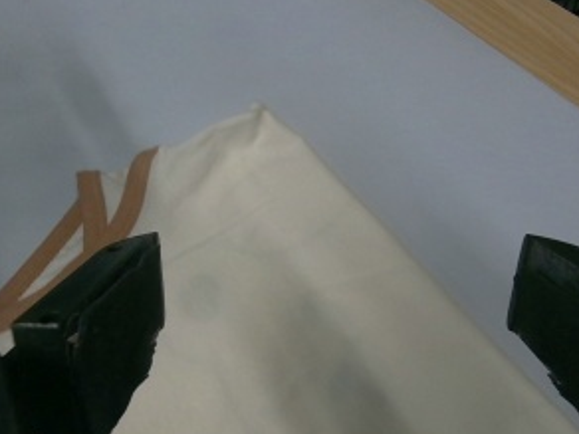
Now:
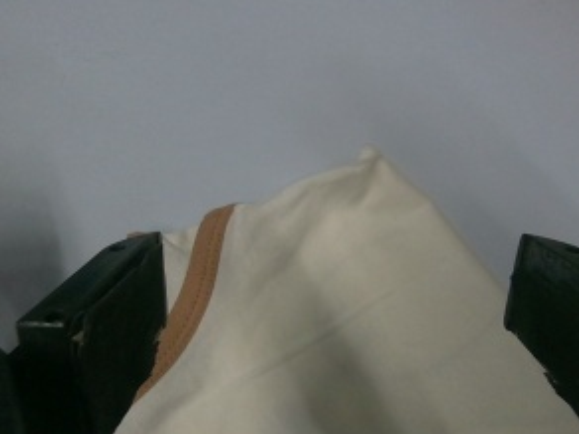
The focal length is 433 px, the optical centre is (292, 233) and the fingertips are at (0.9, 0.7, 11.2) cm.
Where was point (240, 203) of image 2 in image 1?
[162, 144]
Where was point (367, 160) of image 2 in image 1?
[255, 110]
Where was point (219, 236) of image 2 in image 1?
[145, 172]
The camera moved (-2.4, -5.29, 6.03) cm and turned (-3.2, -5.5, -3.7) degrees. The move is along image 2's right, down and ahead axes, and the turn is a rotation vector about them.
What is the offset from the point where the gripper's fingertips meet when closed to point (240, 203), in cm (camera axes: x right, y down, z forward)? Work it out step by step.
In image 1: (162, 144)
Lens distortion: small
Without the rotation = (162, 144) rotated by (3.2, 5.5, 3.7) degrees = (211, 114)
Disparity in y = 114 - 203 = -89 px
Pixels from centre = 114 - 233 = -119 px
Depth = (focal length * move down - pixels from centre * move ahead) / disparity = (433 * (-5.29) - (-119) * 6.03) / (-89) = (-2290.57 - (-717.57)) / (-89) = -1573 / (-89) = 17.7 cm
Right of the camera = (x - centre x) * depth / focal length = (240 - 292) * 17.7 / 433 = -2.1 cm
Down from the camera = (y - centre y) * depth / focal length = (203 - 233) * 17.7 / 433 = -1.2 cm
Offset = (right, down, depth) - fingertips = (-2.1, -1.2, 17.7) - (0.9, 0.7, 11.2) = (-3.0, -1.9, 6.5) cm
Between the fingers? no
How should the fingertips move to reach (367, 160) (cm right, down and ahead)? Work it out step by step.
In image 1: (255, 110)
Lens distortion: small
Without the rotation = (255, 110) rotated by (3.2, 5.5, 3.7) degrees = (305, 83)
Disparity in y = 83 - 160 = -77 px
Pixels from centre = 83 - 233 = -150 px
Depth = (focal length * move down - pixels from centre * move ahead) / disparity = (433 * (-5.29) - (-150) * 6.03) / (-77) = (-2290.57 - (-904.5)) / (-77) = -1386.07 / (-77) = 18.0 cm
Right of the camera = (x - centre x) * depth / focal length = (367 - 292) * 18.0 / 433 = 3.1 cm
Down from the camera = (y - centre y) * depth / focal length = (160 - 233) * 18.0 / 433 = -3.0 cm
Offset = (right, down, depth) - fingertips = (3.1, -3.0, 18.0) - (0.9, 0.7, 11.2) = (2.2, -3.7, 6.8) cm
Between the fingers? no
